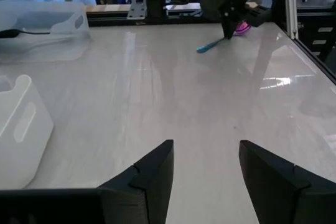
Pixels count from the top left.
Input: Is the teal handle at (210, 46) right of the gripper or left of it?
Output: right
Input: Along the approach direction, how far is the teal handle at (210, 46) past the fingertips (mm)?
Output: I'd say 432 millimeters.
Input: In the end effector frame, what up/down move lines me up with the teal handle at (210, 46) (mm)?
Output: Shift 43 millimeters up to line up.
